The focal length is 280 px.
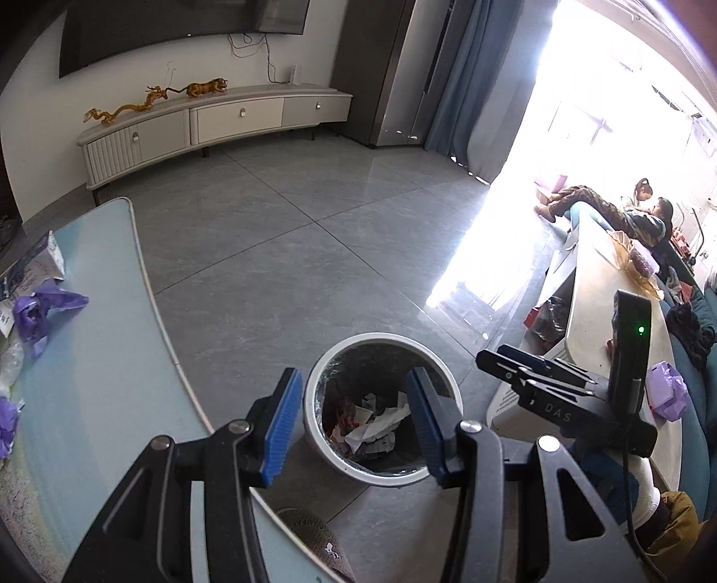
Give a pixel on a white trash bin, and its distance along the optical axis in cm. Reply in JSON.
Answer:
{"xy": [314, 431], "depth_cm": 33.4}

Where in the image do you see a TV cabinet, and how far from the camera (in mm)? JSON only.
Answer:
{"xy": [202, 130], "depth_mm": 1113}

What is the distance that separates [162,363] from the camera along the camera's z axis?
160mm

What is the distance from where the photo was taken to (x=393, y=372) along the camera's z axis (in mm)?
497

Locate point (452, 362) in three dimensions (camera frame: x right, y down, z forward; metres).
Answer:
(0.290, 0.177, 0.765)

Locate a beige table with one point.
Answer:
(596, 314)

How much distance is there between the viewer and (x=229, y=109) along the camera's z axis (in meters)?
1.124

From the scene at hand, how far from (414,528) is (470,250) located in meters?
1.113

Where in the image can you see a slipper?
(318, 543)

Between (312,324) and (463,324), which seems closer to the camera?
(312,324)

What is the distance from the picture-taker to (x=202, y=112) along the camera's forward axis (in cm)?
102.6

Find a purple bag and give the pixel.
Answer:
(668, 390)

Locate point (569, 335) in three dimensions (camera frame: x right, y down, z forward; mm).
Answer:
(342, 53, 337)

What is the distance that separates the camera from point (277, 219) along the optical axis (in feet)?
3.389

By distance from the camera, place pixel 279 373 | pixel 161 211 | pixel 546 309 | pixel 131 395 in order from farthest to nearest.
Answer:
pixel 161 211 → pixel 546 309 → pixel 279 373 → pixel 131 395

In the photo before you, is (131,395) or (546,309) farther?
(546,309)

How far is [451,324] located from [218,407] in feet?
2.381

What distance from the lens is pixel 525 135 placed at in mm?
2161

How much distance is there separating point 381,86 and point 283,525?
2.088 metres

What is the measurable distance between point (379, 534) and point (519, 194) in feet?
8.538

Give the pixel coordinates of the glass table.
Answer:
(99, 359)

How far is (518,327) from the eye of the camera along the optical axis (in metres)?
0.924

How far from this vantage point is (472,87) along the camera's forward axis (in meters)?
1.571
